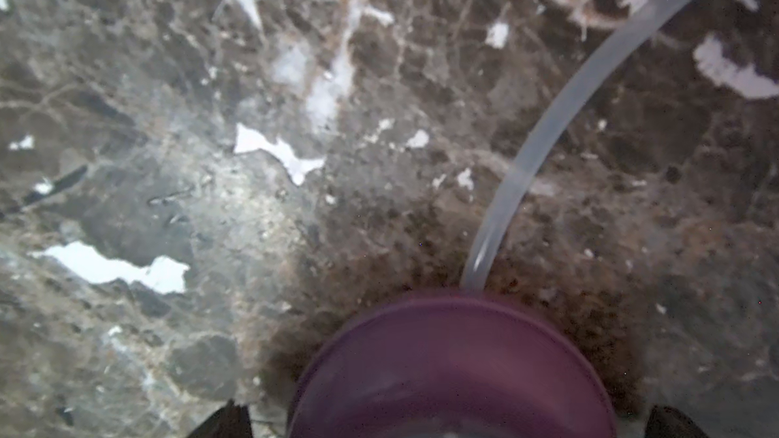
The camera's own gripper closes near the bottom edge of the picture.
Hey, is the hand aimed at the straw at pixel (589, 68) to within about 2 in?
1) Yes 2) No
2
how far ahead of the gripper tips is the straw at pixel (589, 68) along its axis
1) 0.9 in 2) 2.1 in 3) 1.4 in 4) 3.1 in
1
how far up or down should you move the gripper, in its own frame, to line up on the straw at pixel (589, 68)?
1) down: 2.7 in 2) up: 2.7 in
2
